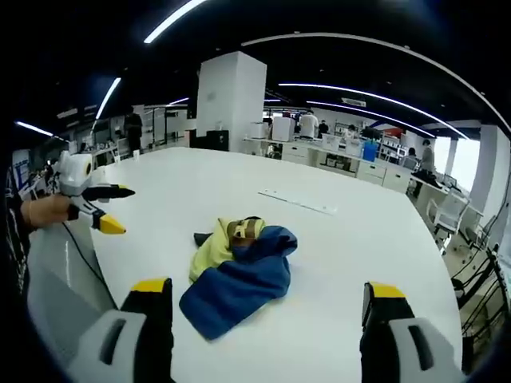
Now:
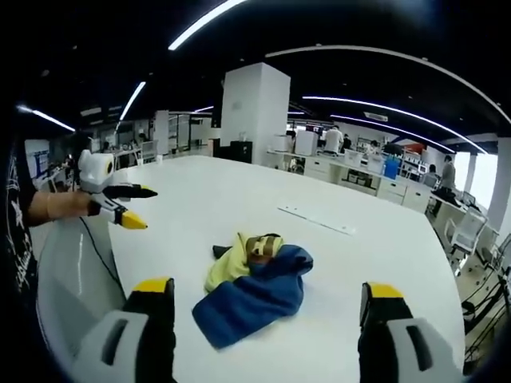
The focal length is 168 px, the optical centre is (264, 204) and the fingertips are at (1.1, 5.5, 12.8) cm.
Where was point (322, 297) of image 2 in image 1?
[308, 276]
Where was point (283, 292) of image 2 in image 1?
[269, 274]
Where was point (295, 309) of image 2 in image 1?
[284, 290]
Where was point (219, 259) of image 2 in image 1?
[201, 247]
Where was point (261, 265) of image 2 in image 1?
[244, 248]
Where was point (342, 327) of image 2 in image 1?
[333, 305]
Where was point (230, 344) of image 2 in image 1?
[221, 333]
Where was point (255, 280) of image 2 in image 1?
[239, 264]
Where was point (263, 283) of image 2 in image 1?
[248, 266]
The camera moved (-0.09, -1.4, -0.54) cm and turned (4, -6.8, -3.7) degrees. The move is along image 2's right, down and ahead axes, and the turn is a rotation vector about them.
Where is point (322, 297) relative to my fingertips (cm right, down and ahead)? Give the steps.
Match in image 1: (308, 276)
Lens distortion: too large to triangulate
Depth by eye ≈ 27.7 cm
Right of the camera ≈ 11.1 cm
Down from the camera ≈ 17.9 cm
Offset = (right, down, depth) - fingertips = (11.1, 17.9, 27.7) - (1.1, 5.5, 12.8) = (10.0, 12.4, 14.9) cm
Is that point where the fingertips would close? no
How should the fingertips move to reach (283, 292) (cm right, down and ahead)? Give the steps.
Match in image 1: (269, 274)
Lens distortion: small
With the camera's turn undone = (269, 274) rotated by (-4, 6.8, 3.7) degrees = (284, 290)
Shift in y = 290 - 292 = -2 px, too small to triangulate
Depth by eye ≈ 24.6 cm
Right of the camera ≈ 2.9 cm
Down from the camera ≈ 14.3 cm
Offset = (right, down, depth) - fingertips = (2.9, 14.3, 24.6) - (1.1, 5.5, 12.8) = (1.8, 8.8, 11.8) cm
Is that point where the fingertips would close? no
